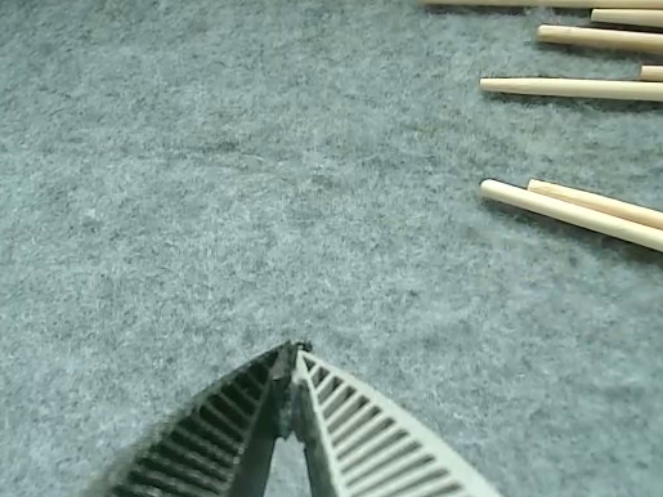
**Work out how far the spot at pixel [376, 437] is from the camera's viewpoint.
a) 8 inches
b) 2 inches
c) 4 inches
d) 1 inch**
c

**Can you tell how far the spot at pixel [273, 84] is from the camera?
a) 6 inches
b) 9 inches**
b

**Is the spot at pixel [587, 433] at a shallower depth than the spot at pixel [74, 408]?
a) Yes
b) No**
a

